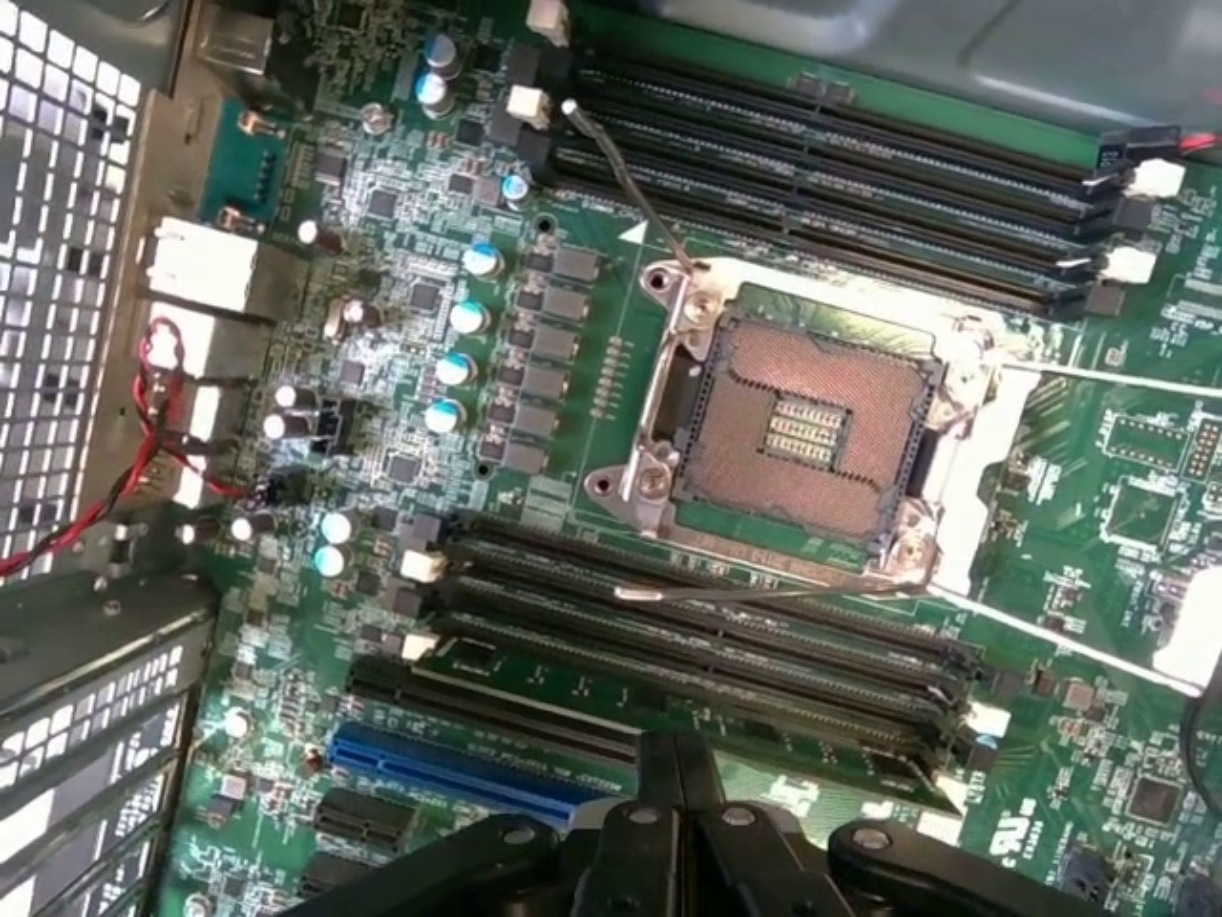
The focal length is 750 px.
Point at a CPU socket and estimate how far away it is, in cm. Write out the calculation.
Pixel: (816, 411)
Opposite edges: (652, 379), (984, 469)
Size in pixels = sqrt((984 - 652)^2 + (469 - 379)^2) = 344 px
Physical size: about 8.6 cm
Distance from the camera = focal length * physical size / size in pixels = 750 * 8.6 / 344 = 18.8 cm
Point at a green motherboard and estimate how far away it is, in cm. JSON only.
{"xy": [1104, 491], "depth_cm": 19.8}
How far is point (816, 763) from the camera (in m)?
0.18
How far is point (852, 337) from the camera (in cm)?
19.7
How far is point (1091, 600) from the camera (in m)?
0.20
